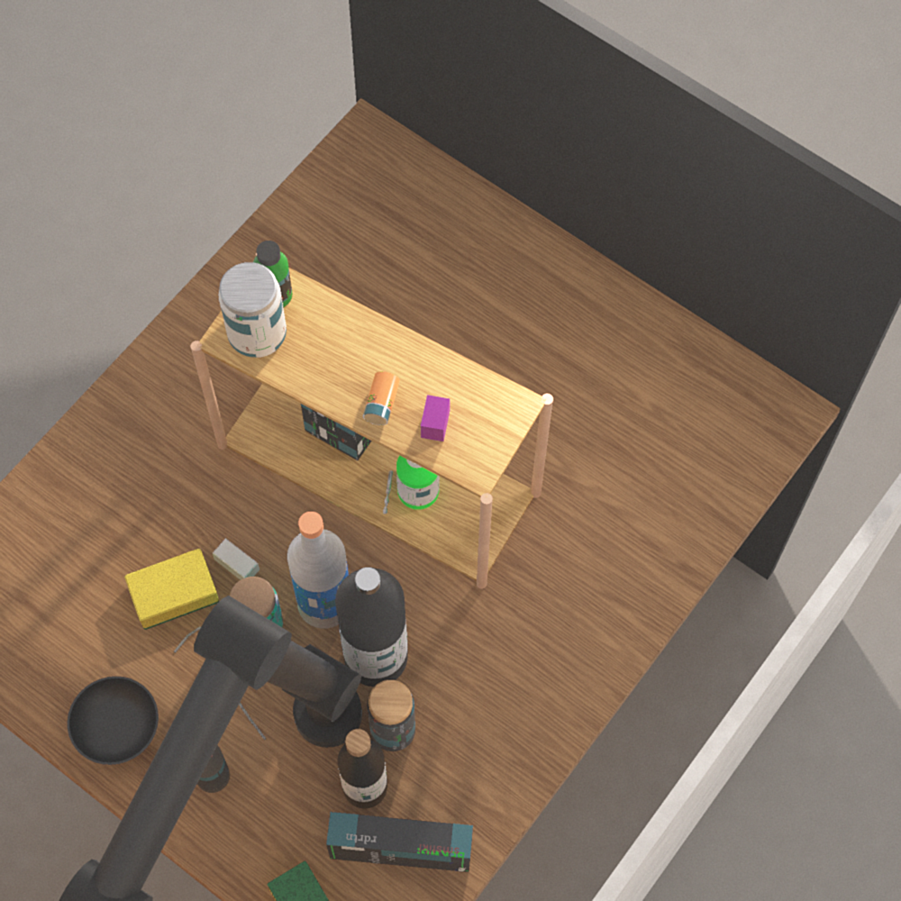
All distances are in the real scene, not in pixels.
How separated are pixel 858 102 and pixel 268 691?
196.7cm

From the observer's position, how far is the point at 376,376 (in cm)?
232.9

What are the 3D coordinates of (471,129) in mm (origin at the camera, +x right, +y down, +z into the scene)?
(32, -484, 2755)

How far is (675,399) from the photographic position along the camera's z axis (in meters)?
2.694

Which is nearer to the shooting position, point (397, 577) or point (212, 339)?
point (212, 339)

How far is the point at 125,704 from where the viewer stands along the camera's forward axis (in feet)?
8.193

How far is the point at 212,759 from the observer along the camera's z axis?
7.712 feet

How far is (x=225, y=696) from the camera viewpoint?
191.0 centimetres

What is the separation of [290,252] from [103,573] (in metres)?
0.576

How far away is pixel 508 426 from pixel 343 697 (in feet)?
1.329

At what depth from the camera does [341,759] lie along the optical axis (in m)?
2.316

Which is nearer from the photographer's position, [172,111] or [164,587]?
[164,587]

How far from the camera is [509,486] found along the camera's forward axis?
2627 mm

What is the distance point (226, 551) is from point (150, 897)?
68.0cm

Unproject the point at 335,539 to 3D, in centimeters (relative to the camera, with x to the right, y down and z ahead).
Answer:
(-15.0, 11.6, 238.2)

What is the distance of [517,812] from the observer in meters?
2.443

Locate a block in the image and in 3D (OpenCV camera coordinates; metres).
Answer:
[435, 418], at (-0.019, -0.040, 2.295)

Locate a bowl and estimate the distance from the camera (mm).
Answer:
(113, 720), 2488 mm
